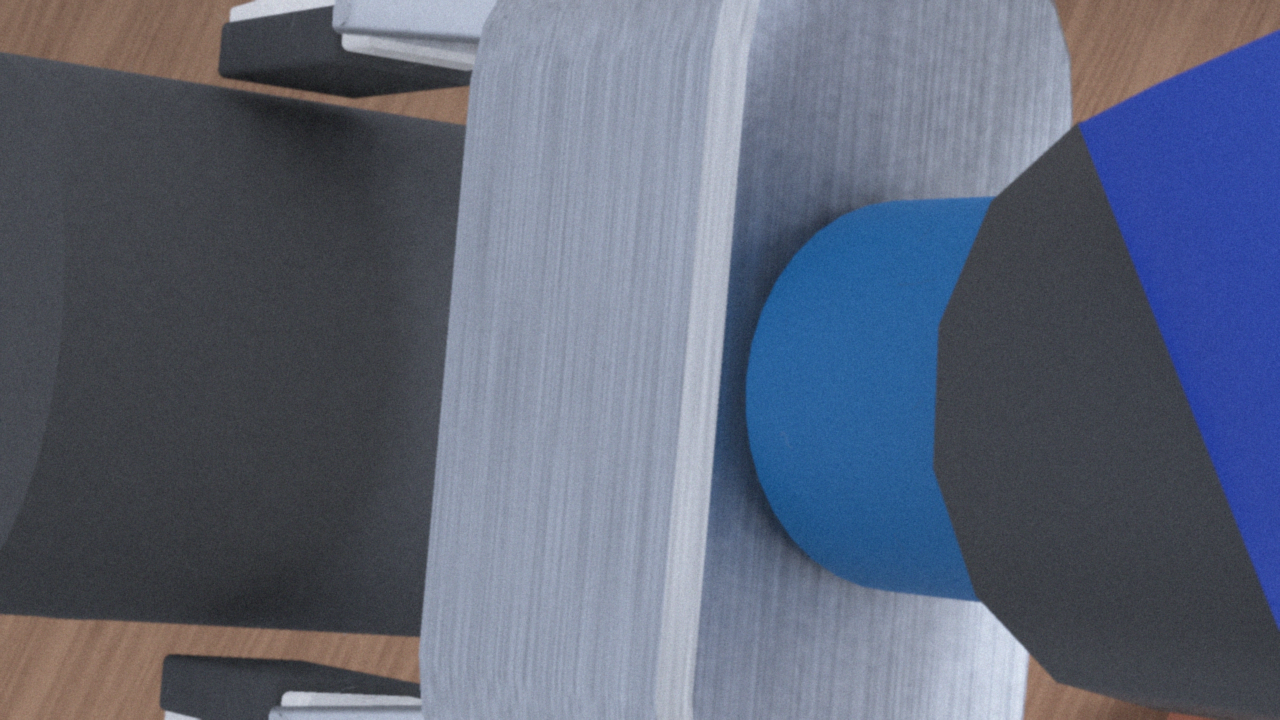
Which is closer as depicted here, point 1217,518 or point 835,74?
point 1217,518

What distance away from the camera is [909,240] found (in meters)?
0.359

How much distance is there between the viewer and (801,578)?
1.243ft

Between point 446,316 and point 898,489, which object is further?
point 446,316

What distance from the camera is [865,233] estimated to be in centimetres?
36.7

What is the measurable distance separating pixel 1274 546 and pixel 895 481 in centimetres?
7.4

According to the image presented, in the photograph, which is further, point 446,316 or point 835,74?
point 446,316

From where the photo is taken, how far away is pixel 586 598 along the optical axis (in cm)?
38.5

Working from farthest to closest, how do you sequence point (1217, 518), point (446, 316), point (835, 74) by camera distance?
point (446, 316), point (835, 74), point (1217, 518)

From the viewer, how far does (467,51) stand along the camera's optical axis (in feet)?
1.570

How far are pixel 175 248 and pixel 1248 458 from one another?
23.9 cm

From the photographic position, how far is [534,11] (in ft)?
1.349

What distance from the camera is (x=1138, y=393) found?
30.3 centimetres

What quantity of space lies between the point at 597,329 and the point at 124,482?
120mm

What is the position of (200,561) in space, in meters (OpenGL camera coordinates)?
(-0.068, -0.031, -0.500)

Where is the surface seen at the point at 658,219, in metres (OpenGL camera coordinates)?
(0.002, 0.017, -0.380)

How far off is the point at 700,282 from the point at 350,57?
130 millimetres

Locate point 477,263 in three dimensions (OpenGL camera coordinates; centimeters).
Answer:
(-2.1, 1.2, -41.4)

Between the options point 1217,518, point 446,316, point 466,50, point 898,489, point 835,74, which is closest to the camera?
point 1217,518

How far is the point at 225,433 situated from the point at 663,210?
13.0cm

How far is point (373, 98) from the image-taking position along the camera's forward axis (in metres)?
0.849

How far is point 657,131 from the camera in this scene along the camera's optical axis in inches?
15.04
